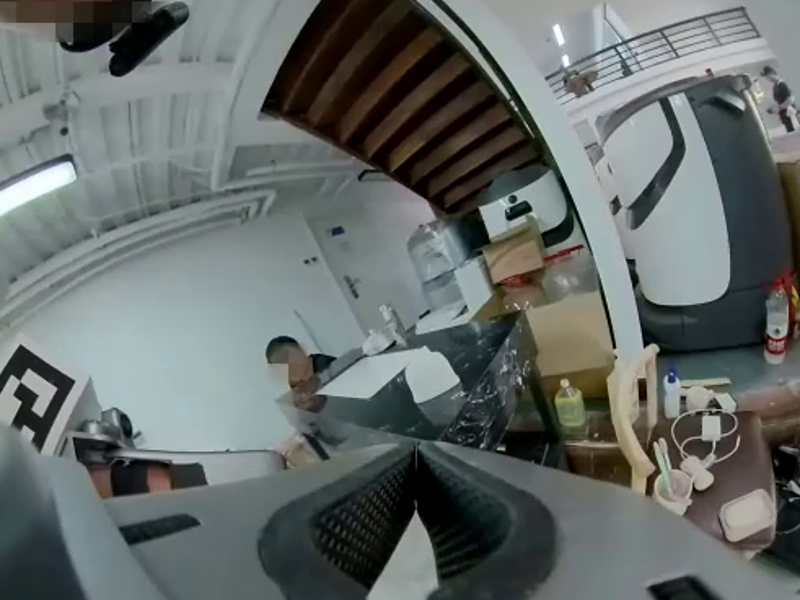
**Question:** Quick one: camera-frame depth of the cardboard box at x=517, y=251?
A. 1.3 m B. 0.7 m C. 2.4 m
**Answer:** A.

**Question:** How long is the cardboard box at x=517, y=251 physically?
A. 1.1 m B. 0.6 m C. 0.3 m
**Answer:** C.

